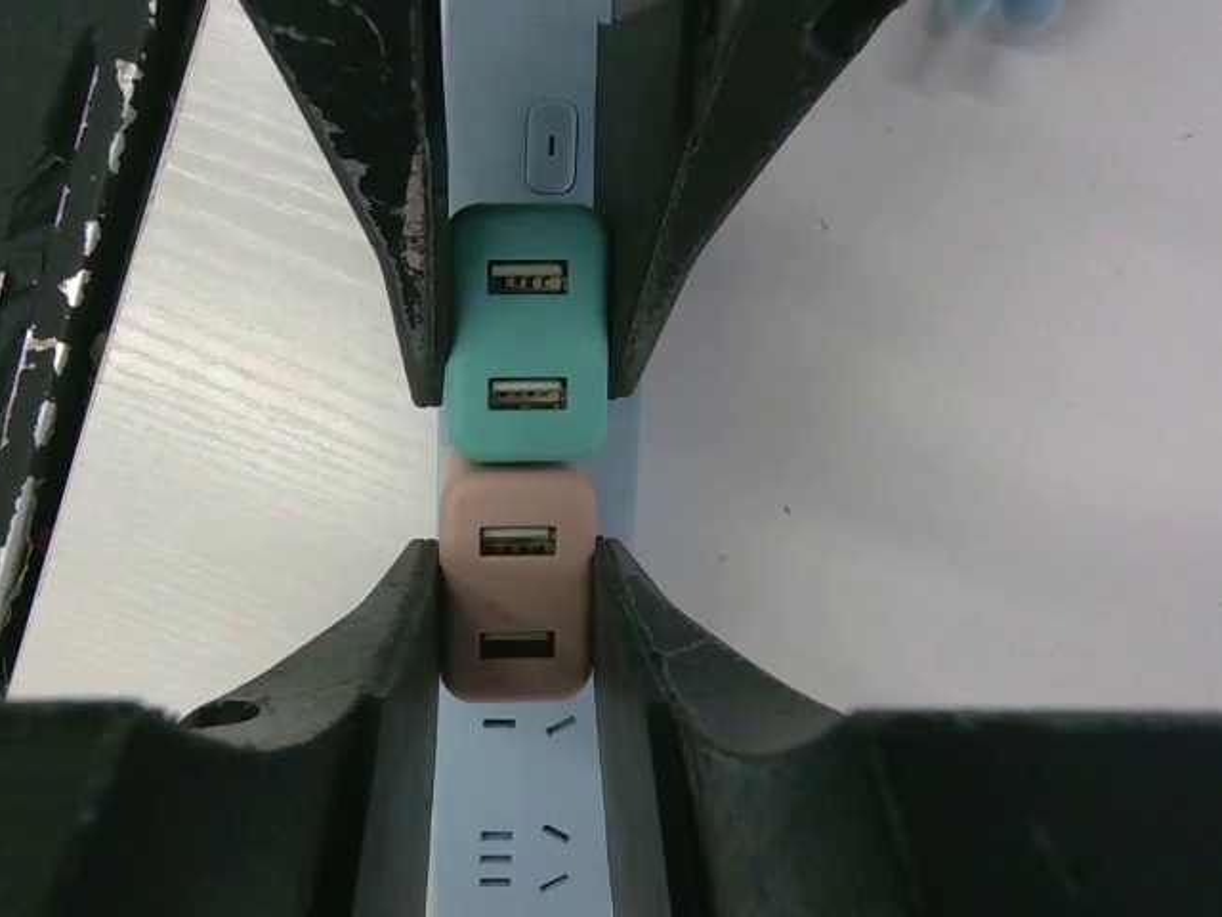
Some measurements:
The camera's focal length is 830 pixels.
Looking at the teal plug at [527, 363], how wide is it? (Unit: inches) Number only.
Answer:
0.9
If I'm looking through this camera, how far away is the teal plug at [527, 363]? (Unit: inches) Number only.
Answer:
5.0
What is the true length of the teal plug at [527, 363], not its size in pixels? (Unit: inches) Number only.
Answer:
1.5
